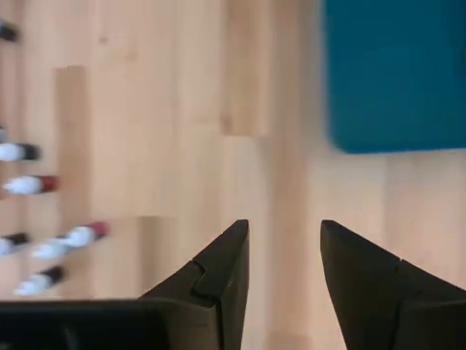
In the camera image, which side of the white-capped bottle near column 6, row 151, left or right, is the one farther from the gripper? left
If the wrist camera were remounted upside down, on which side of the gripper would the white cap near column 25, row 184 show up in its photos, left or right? right
